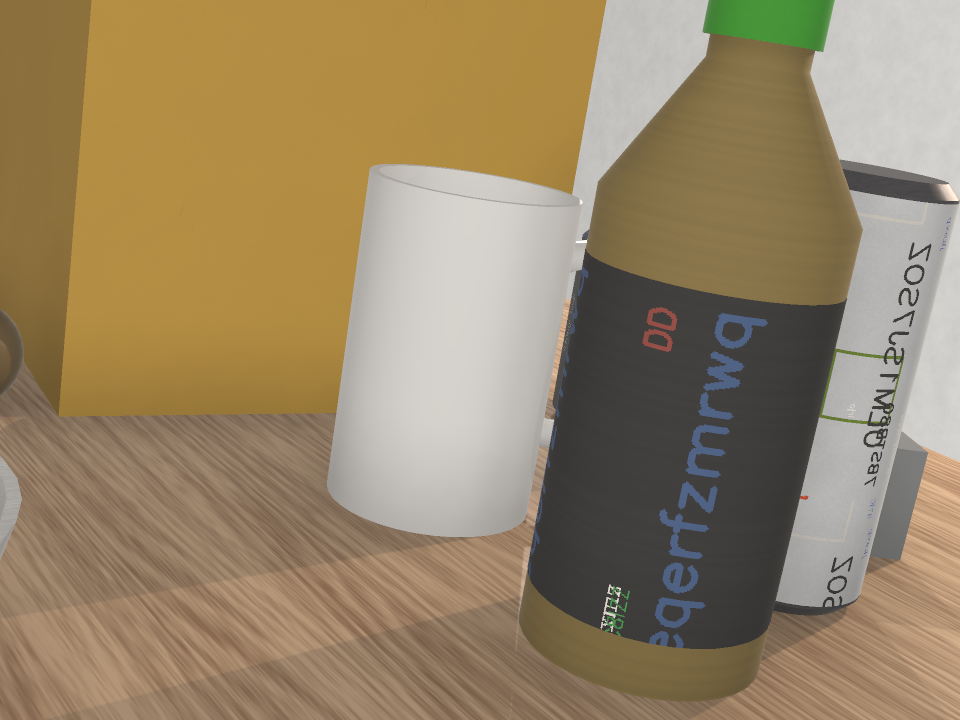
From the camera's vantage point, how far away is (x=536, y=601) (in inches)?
13.60

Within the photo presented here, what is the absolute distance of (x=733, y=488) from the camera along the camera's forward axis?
1.035 feet

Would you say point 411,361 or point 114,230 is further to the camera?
point 114,230

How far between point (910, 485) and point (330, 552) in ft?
0.667

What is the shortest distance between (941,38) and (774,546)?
3.576 metres

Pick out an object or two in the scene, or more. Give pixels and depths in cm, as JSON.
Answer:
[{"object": "bottle", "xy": [696, 371], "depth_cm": 30.8}]

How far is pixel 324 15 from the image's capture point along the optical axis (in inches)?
18.18

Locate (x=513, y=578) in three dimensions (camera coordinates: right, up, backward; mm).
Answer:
(10, -65, -387)

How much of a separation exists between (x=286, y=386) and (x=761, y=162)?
248mm

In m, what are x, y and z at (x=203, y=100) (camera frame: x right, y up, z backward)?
(-0.096, 0.090, -0.450)

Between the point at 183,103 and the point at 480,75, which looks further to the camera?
the point at 480,75

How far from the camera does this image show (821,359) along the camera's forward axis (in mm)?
319

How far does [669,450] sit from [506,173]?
22.9 cm

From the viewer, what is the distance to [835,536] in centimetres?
38.4

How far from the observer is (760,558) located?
0.327 metres

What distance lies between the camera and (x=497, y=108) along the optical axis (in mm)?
507

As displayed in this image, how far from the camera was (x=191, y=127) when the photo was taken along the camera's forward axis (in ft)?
1.479

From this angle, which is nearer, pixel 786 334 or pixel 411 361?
pixel 786 334
